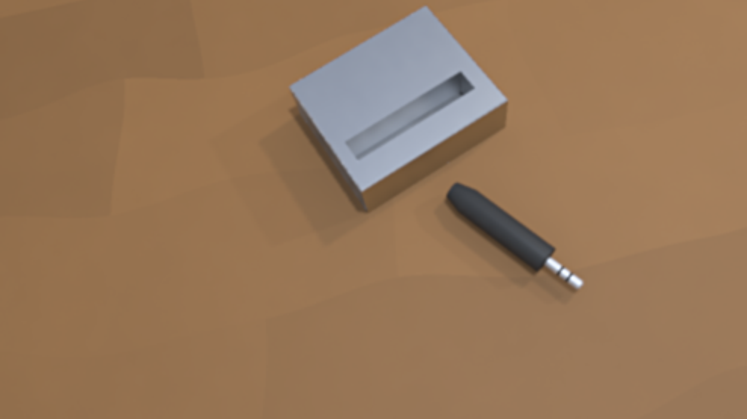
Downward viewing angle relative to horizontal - 67°
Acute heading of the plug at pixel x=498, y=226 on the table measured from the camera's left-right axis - 42°
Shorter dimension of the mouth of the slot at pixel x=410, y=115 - 9 millimeters
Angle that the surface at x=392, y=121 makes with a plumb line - 2°
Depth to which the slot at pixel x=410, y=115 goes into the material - 14 millimeters
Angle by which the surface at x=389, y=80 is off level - 0°
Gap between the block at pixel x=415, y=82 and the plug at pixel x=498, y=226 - 11 millimeters
